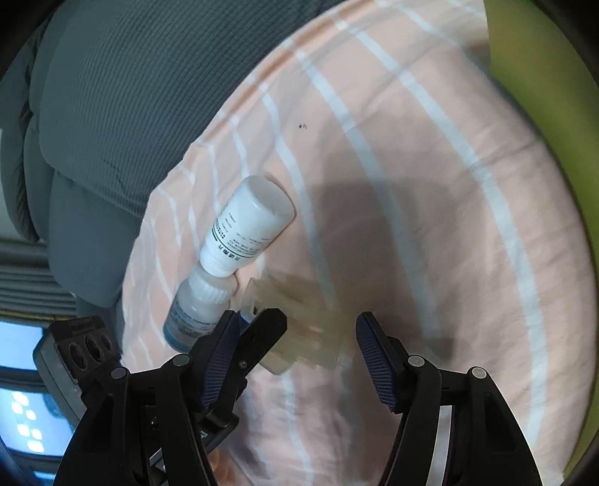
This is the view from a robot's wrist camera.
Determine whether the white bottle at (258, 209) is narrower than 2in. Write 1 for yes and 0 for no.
1

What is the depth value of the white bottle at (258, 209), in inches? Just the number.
5.0

